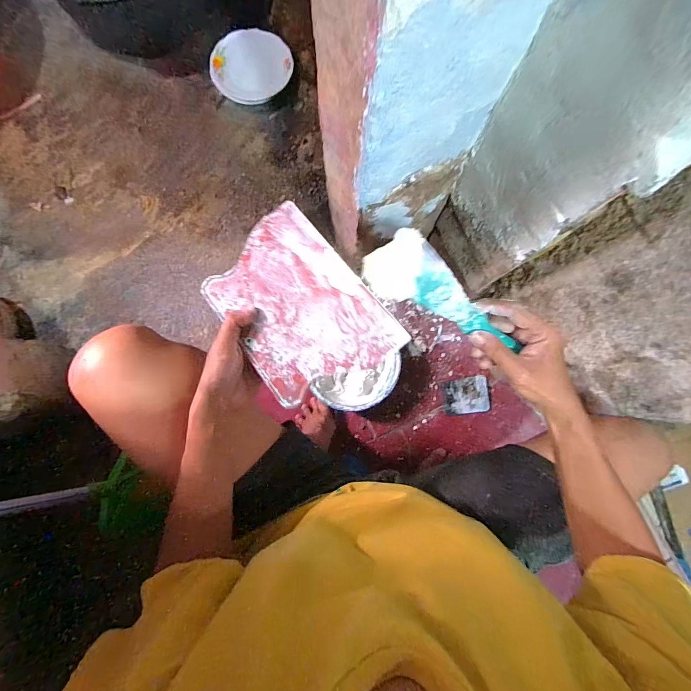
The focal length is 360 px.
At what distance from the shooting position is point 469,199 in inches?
22.95

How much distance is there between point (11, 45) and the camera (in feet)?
3.130

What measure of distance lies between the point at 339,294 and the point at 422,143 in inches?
8.91

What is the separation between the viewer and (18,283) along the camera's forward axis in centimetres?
83.3

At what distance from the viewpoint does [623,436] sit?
1.875ft

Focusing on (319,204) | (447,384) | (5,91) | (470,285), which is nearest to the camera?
(470,285)

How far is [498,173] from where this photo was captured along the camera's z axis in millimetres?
487

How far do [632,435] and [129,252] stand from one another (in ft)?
3.514

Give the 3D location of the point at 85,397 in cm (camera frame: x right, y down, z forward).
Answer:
(-26.5, 5.3, 36.2)

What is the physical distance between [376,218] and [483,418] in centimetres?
49.5

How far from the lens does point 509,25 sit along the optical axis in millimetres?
314

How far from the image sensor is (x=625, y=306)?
1.512ft

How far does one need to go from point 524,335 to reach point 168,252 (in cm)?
80.6

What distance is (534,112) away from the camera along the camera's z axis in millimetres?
386

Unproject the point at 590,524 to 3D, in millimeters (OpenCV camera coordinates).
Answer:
(247, 181, 359)

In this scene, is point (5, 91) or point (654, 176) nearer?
point (654, 176)

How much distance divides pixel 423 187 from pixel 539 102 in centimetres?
20.5

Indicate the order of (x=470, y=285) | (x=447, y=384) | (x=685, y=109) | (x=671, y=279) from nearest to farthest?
1. (x=685, y=109)
2. (x=671, y=279)
3. (x=470, y=285)
4. (x=447, y=384)

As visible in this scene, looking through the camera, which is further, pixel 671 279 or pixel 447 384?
pixel 447 384

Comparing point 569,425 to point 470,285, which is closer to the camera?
point 569,425

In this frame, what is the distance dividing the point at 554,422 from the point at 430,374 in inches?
17.11

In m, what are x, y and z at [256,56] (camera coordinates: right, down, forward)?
(-0.232, -0.755, 0.929)

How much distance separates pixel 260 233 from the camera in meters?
0.404
